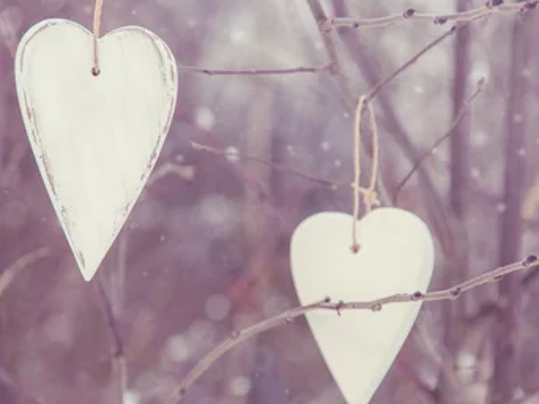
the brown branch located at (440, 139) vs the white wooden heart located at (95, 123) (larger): The white wooden heart
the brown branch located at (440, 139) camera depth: 0.600m
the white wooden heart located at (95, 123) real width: 0.058m
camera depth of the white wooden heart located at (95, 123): 0.543m
